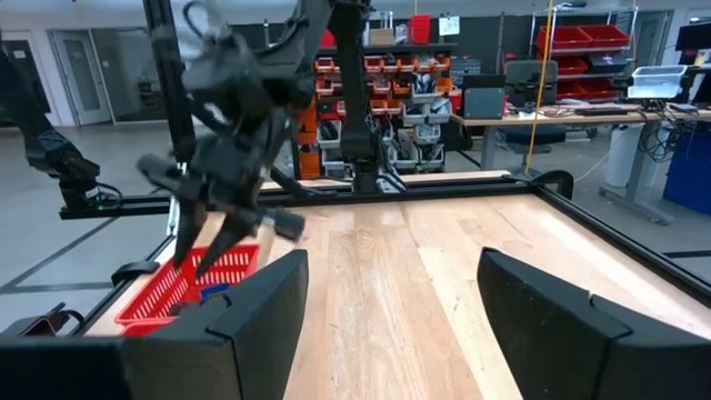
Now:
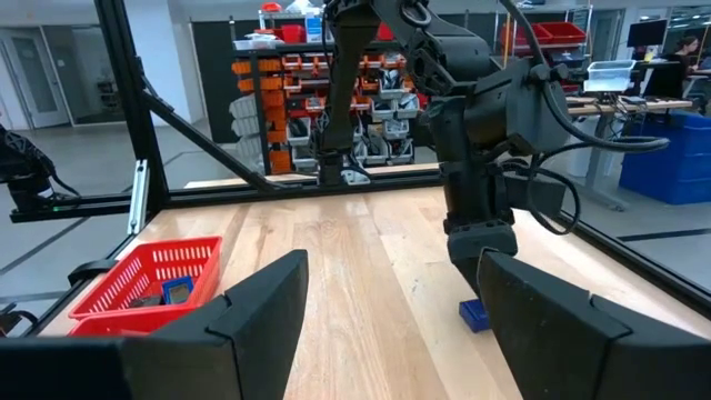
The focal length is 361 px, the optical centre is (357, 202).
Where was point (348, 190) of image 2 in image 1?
[383, 198]
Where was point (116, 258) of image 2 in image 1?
[155, 260]
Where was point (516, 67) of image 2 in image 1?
moved
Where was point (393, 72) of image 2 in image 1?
[426, 77]
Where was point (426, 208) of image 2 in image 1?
[463, 220]
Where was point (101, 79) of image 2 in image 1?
[141, 79]
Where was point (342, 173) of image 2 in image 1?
[377, 181]
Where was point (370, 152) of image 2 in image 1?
[400, 157]
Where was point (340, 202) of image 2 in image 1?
[375, 211]
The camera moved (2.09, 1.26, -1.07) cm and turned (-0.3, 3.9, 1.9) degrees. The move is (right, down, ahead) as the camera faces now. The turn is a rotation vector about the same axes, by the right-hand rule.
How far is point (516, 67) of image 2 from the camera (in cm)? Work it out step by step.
In image 1: it moved, so can't triangulate
Depth by eye ≈ 29.8 cm
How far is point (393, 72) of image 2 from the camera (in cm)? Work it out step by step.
In image 1: (426, 77)
Lens distortion: small
Corrected for the turn = (426, 77) rotated by (0.3, -3.9, -1.9) degrees = (397, 74)
Disparity in x = 397 - 393 = 4 px, too small to triangulate
Depth by eye ≈ 227.0 cm
